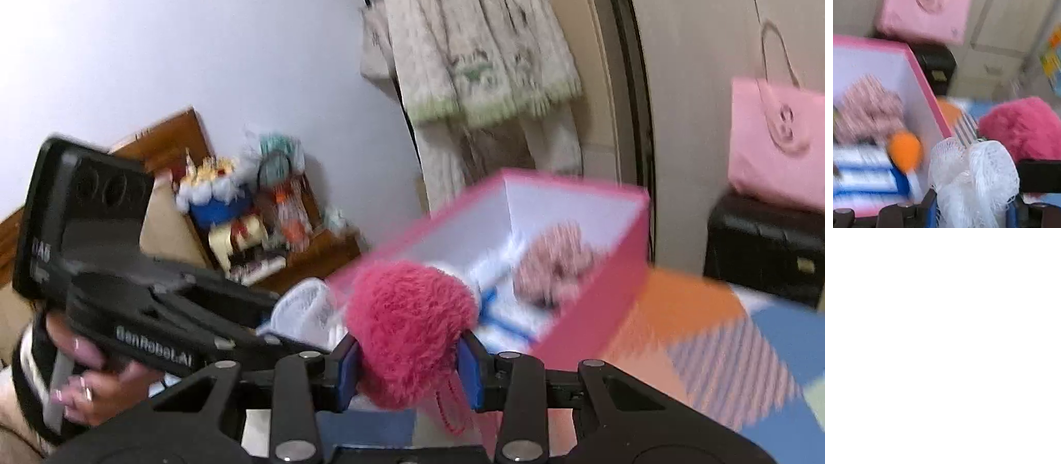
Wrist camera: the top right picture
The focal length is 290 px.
- Can you estimate how wide the orange ball @ x=906, y=150 actually is, in centimetres? Return JSON.
- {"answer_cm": 4.2}
- I'd like the distance from the camera to the orange ball @ x=906, y=150. Give it in centimetres. Return JSON.
- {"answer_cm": 33.7}
- how far apart the pink handbag @ x=925, y=1 and the black case @ x=937, y=66
Give it in centimetres. Return JSON.
- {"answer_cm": 24.1}
